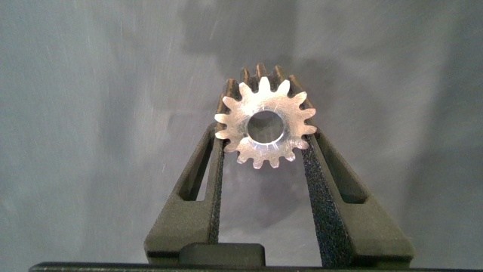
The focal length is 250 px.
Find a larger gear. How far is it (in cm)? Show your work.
Pixel: (266, 100)
Edges: (220, 122), (304, 122)
Size in the image = 304 - 220 = 84 px
Physical size ≈ 3.4 cm
Depth = focal length · physical size / size in the image = 250 · 3.4 / 84 = 10.1 cm
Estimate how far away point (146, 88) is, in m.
0.144
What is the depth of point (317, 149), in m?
0.095
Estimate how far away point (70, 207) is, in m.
0.180
